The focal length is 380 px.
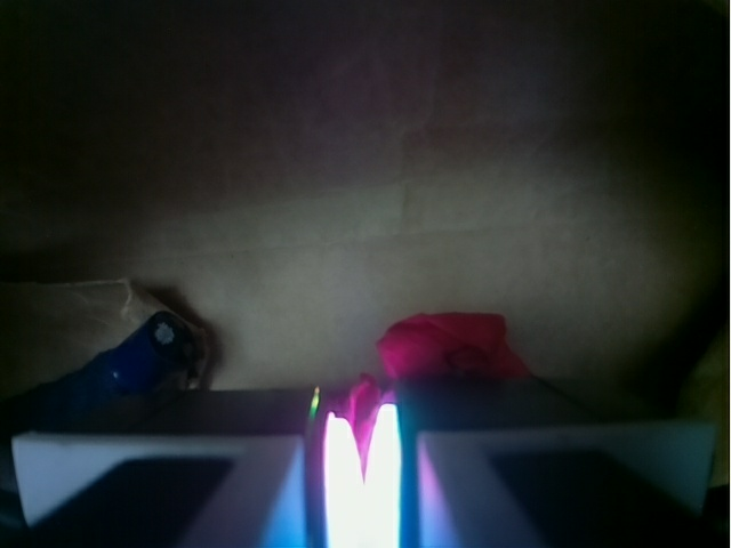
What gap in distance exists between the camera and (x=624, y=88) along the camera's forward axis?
6.1cm

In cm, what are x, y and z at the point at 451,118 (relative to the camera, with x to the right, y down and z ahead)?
(1.8, -2.8, 6.3)

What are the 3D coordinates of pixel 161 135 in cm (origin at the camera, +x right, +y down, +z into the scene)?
(-3.3, -2.6, 6.6)

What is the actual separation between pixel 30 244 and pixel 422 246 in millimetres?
83

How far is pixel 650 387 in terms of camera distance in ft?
0.220

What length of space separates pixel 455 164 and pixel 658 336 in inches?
1.98

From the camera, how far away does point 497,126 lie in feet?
0.210

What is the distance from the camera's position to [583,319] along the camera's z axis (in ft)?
0.224

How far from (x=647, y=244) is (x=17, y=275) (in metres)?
0.131

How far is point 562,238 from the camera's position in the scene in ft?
0.223

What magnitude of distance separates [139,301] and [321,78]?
0.171ft

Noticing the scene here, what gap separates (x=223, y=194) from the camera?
0.071m

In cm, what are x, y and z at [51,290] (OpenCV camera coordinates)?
(-6.3, 0.2, 7.7)

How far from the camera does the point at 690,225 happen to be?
0.216 ft

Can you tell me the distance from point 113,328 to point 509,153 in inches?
3.35

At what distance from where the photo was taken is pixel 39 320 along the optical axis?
0.079 meters

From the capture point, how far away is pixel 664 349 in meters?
0.067

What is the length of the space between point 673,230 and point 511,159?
35 millimetres
